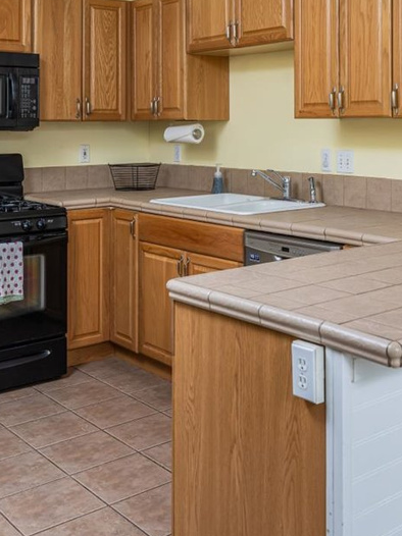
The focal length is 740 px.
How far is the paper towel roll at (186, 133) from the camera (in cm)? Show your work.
Opposite edges: (163, 133), (205, 133)
Actual size ≈ 24.5 cm
Size in pixels = 205 − 163 = 42 px
Distance = focal length × actual size ÷ size in pixels = 740 × 24.5 ÷ 42 = 431.7 cm
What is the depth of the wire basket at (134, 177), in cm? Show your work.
Opposite edges: (109, 171), (160, 170)
Actual size ≈ 32.0 cm
Size in pixels = √((160 − 109)² + (171 − 170)²) = 51 px
Distance = focal length × actual size ÷ size in pixels = 740 × 32.0 ÷ 51 = 464.3 cm
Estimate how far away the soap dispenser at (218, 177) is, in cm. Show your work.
Opposite edges: (219, 165), (216, 194)
Actual size ≈ 16.6 cm
Size in pixels = √((219 − 216)² + (194 − 165)²) = 29 px
Distance = focal length × actual size ÷ size in pixels = 740 × 16.6 ÷ 29 = 423.6 cm
